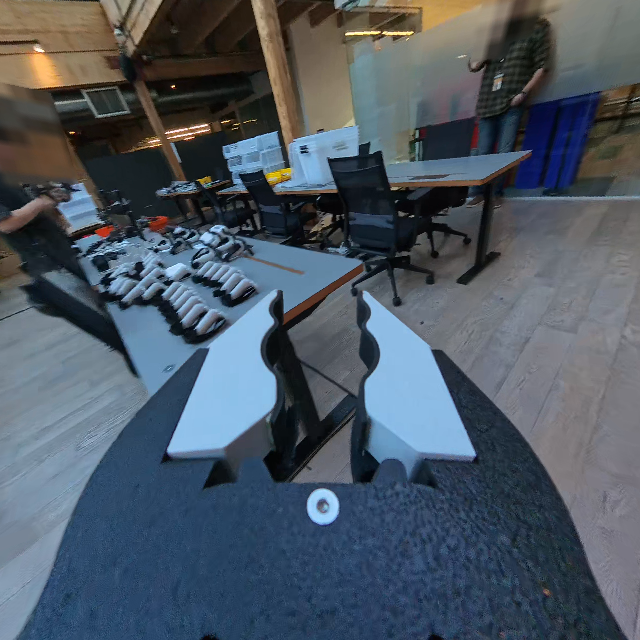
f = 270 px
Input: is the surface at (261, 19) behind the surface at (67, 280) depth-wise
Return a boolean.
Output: True
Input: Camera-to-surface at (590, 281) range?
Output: 5.9 feet.
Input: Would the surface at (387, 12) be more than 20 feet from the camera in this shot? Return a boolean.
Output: False
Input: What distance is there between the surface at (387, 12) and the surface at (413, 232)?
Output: 11.4 feet.
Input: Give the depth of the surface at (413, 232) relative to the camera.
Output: 5.9 feet.
